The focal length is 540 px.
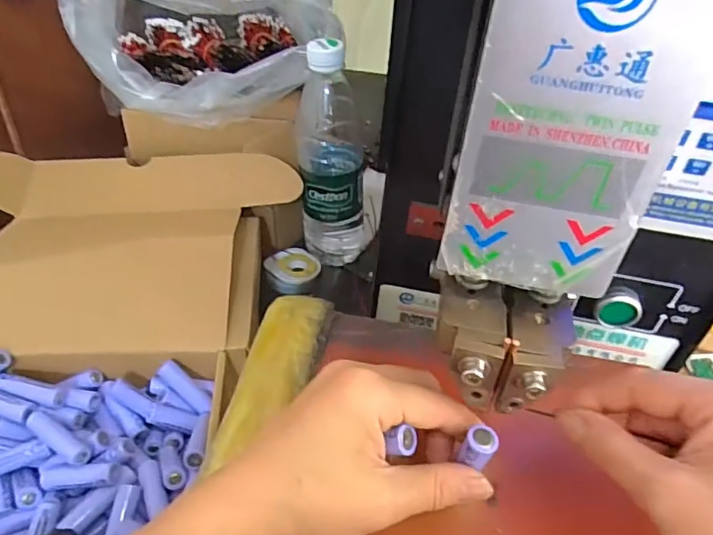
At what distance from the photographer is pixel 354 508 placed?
0.218 metres

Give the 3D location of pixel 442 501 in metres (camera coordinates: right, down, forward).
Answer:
(0.038, 0.104, 0.238)

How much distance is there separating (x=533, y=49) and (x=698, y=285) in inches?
10.52

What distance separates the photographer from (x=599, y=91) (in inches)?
6.56

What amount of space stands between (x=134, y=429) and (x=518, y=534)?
26.5 cm

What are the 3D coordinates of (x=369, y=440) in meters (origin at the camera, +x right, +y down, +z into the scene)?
(0.006, 0.073, 0.227)

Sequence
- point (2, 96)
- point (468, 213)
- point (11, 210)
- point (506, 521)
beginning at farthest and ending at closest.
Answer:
point (2, 96), point (11, 210), point (506, 521), point (468, 213)

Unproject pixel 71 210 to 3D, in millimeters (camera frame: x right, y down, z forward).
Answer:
(-277, -55, 520)

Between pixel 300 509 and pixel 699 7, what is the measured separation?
0.708 ft

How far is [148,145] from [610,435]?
486 millimetres

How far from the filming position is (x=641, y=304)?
1.193 feet

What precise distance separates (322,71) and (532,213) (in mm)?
321

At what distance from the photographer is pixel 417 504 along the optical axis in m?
0.231

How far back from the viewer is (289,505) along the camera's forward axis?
0.212 metres

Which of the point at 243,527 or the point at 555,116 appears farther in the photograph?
the point at 243,527

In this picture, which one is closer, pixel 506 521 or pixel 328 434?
pixel 328 434

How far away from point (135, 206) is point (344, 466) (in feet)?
1.378

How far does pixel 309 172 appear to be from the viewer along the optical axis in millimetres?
518

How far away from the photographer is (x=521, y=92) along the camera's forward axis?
171 mm

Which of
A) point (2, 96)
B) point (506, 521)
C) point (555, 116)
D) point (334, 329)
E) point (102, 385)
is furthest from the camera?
point (2, 96)

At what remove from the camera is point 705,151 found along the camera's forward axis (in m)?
0.293

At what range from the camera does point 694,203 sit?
315 mm

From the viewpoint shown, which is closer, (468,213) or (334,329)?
(468,213)
